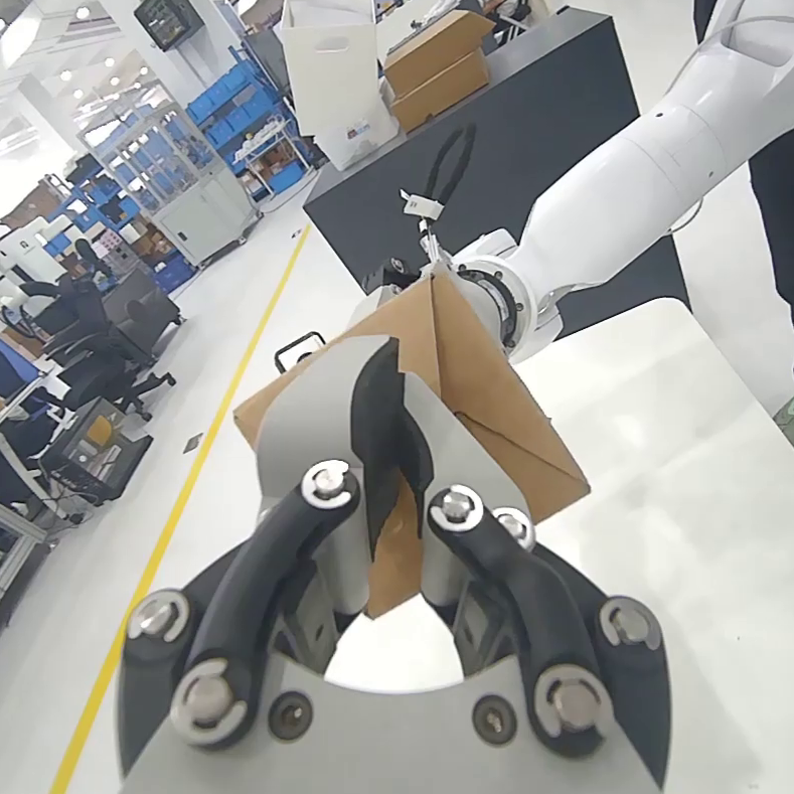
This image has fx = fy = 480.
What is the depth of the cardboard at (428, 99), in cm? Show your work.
Physical size: about 21.3 cm
Edges: (397, 119), (486, 64)
Size in pixels = sqrt((486 - 397)^2 + (119 - 64)^2) = 105 px
Distance from the camera = focal length * physical size / size in pixels = 480 * 21.3 / 105 = 97.4 cm
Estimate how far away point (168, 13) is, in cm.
591.6
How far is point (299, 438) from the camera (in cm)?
9.9
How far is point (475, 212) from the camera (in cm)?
111.4
